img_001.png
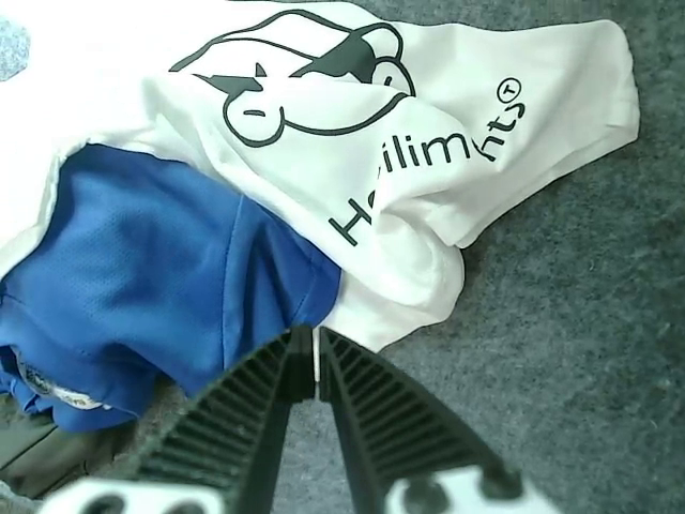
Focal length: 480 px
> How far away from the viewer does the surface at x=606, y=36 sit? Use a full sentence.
From the viewpoint of this photo, the surface at x=606, y=36 is 21.1 centimeters away.
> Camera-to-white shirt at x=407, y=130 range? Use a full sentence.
Along the camera's viewing axis, the white shirt at x=407, y=130 is 21.8 centimeters out.
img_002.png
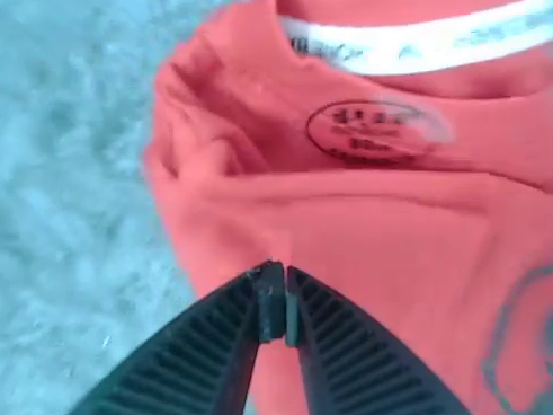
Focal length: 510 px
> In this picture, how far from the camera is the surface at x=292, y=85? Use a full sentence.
The image puts the surface at x=292, y=85 at a depth of 12.6 centimeters.
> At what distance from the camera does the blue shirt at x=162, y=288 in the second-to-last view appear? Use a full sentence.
The blue shirt at x=162, y=288 in the second-to-last view appears at a camera distance of 20.4 centimeters.
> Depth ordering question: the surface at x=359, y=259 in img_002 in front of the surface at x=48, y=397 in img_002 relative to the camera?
Yes
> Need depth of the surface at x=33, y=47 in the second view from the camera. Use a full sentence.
In camera coordinates, the surface at x=33, y=47 in the second view has a depth of 13.2 centimeters.
